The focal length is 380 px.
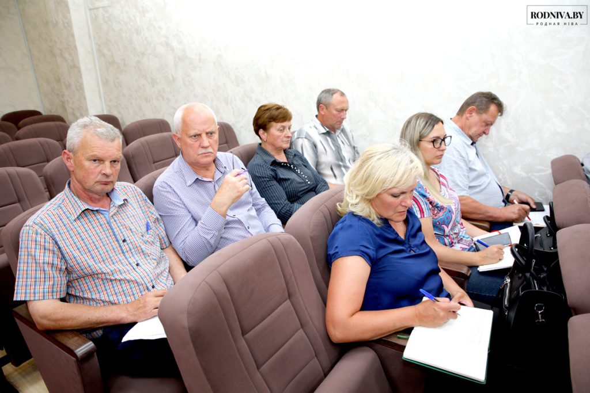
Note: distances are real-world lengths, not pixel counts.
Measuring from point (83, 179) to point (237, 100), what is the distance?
2.70 metres

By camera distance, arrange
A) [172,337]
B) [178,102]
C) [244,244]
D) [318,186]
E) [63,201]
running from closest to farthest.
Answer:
[172,337] → [244,244] → [63,201] → [318,186] → [178,102]

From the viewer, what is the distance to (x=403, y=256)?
4.47ft

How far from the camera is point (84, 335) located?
133 centimetres

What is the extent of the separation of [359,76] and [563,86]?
4.76 ft

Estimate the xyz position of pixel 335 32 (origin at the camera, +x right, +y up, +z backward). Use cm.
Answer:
(34, 138, -321)

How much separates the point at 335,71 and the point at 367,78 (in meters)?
0.30

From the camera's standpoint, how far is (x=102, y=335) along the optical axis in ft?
4.48

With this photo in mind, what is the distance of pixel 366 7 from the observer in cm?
303

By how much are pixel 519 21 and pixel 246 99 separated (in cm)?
239

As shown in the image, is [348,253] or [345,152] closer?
[348,253]

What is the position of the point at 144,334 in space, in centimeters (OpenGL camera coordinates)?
(-49, -45, -125)

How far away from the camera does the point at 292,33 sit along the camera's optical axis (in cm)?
341

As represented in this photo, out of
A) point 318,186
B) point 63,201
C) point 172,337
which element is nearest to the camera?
point 172,337

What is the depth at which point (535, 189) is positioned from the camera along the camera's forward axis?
290 cm

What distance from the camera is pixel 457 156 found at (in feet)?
8.13

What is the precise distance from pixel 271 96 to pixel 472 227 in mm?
2251

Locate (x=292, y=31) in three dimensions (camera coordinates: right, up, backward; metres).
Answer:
(-0.02, 1.47, -3.41)

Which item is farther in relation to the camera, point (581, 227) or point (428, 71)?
point (428, 71)

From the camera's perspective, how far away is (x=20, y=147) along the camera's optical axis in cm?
290

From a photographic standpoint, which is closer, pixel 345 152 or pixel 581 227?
pixel 581 227

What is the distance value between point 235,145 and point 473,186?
2.28 meters

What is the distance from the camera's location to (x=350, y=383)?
1.07 meters
